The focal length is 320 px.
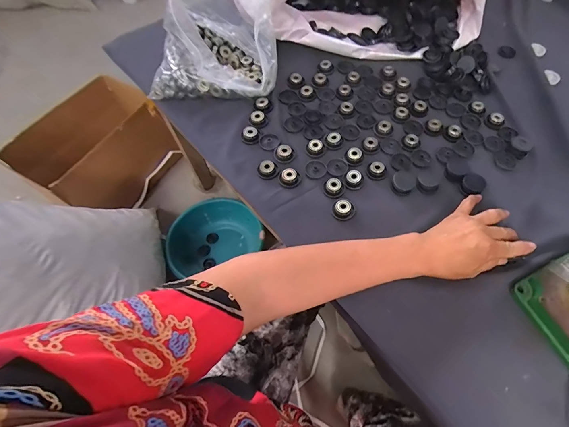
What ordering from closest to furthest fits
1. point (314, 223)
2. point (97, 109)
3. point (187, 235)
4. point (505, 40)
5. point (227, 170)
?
point (314, 223)
point (227, 170)
point (505, 40)
point (187, 235)
point (97, 109)

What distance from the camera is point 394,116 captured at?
0.546m

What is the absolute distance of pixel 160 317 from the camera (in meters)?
0.255

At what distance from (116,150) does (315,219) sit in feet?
2.339

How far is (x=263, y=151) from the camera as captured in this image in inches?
20.66

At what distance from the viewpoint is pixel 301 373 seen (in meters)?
0.802

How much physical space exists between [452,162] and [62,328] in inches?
20.16

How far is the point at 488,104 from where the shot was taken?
0.540 m

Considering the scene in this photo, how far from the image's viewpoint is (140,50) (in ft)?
2.380

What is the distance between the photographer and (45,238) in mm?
623

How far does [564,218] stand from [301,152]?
0.404m

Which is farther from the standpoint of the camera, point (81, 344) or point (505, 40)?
point (505, 40)

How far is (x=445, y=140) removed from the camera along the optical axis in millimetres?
508

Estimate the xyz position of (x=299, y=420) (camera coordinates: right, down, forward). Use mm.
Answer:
(23, 293, 456)

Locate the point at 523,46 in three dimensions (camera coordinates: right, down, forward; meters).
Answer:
(0.499, -0.349, 0.616)

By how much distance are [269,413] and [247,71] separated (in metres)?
0.534

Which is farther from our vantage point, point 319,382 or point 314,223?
point 319,382

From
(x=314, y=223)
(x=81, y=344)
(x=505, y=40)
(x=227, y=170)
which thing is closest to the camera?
(x=81, y=344)

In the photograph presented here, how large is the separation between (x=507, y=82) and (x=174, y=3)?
592 mm

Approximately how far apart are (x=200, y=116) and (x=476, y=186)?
46.9 centimetres

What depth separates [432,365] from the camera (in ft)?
1.250

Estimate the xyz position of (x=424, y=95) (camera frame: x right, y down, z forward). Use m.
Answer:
(0.258, -0.216, 0.563)
